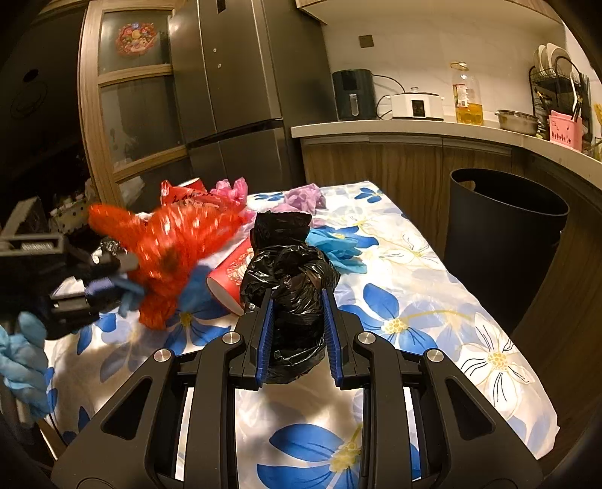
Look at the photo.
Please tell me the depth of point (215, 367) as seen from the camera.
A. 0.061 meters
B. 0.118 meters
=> A
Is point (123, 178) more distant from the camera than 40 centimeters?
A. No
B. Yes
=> B
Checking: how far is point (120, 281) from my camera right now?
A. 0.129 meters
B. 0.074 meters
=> A
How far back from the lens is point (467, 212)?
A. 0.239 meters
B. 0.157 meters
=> A
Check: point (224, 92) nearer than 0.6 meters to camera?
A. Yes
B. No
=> B
